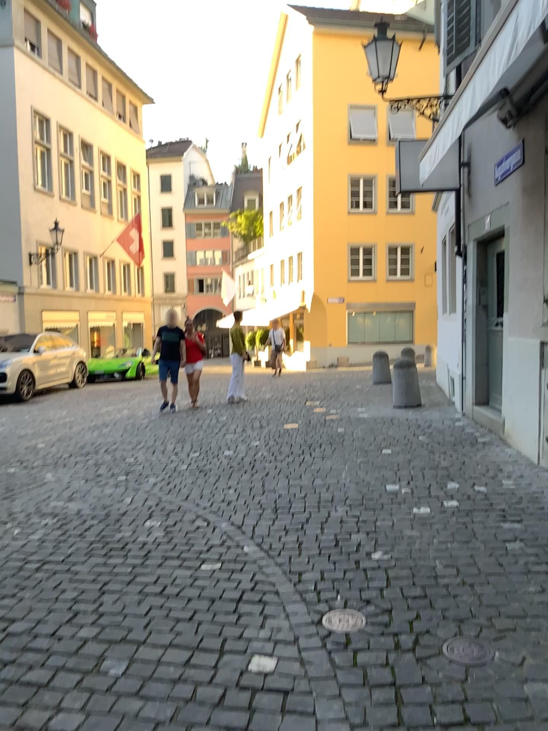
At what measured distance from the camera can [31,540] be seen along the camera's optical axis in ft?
11.6

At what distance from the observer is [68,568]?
3.10m

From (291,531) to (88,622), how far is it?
1.40 meters

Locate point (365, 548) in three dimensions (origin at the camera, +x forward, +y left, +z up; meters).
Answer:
(3.31, -0.50, -1.04)

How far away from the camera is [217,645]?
237cm

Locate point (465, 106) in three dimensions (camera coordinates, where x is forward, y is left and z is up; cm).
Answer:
(373, -118, 154)

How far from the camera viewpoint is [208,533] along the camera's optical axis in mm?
3607

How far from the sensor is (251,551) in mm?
3336

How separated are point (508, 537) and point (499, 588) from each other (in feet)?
2.09

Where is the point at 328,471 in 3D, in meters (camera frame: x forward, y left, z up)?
(4.95, -0.45, -0.92)

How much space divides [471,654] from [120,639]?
1341 millimetres

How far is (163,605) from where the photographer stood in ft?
8.81

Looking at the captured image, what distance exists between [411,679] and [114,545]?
74.4 inches

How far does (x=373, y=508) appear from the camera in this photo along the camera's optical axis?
13.0 feet

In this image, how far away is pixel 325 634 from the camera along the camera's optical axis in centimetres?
245

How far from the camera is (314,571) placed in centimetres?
306
